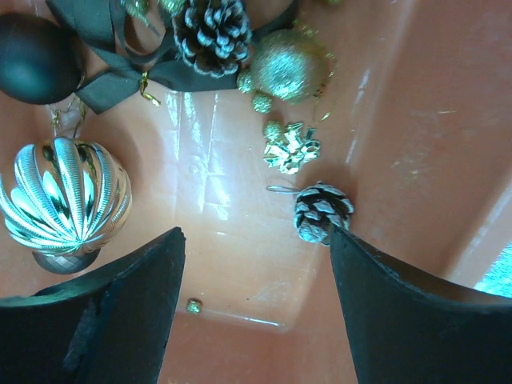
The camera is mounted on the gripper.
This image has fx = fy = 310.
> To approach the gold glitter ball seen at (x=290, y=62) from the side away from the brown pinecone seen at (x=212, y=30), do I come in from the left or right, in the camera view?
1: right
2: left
1
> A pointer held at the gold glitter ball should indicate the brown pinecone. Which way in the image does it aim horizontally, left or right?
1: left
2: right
1
